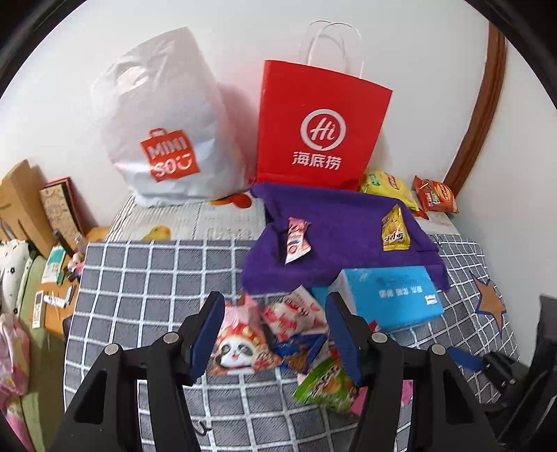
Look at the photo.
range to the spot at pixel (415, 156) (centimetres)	51.7
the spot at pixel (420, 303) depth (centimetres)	22.9
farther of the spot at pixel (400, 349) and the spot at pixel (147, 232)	spot at pixel (147, 232)
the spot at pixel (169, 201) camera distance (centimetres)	37.7
